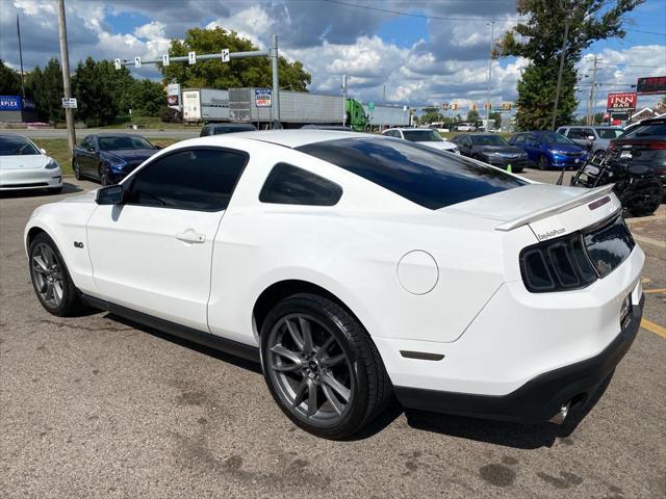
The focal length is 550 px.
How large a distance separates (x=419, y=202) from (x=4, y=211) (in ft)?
34.4

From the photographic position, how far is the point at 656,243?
7.20 metres

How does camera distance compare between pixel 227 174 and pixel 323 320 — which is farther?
pixel 227 174

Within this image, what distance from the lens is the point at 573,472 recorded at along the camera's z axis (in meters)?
2.52

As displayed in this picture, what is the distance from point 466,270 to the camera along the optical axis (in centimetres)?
228

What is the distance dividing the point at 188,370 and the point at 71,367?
2.67ft

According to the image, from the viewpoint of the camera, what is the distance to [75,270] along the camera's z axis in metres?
4.23

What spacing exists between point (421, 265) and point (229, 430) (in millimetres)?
1412

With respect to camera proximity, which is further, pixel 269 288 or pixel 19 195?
pixel 19 195

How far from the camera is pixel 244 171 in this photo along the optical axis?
10.4 feet

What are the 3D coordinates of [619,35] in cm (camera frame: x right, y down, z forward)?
(2085, -1555, 3988)

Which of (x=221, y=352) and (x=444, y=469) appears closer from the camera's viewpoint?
(x=444, y=469)

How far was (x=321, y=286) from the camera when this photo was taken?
103 inches

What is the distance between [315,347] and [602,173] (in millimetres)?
7238

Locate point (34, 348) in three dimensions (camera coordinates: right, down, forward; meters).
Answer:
(-2.19, 0.73, 4.02)

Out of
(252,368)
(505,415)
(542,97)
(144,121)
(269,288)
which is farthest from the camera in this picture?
(144,121)

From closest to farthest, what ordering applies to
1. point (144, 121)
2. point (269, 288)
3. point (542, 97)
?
1. point (269, 288)
2. point (542, 97)
3. point (144, 121)

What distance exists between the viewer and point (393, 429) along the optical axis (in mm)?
2912

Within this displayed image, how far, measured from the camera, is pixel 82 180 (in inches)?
645

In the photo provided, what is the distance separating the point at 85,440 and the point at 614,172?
334 inches

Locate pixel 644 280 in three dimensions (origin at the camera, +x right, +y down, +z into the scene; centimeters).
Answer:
(324, 32, 570)

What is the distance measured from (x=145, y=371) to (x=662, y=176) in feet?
31.6

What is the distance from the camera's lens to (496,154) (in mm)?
18281
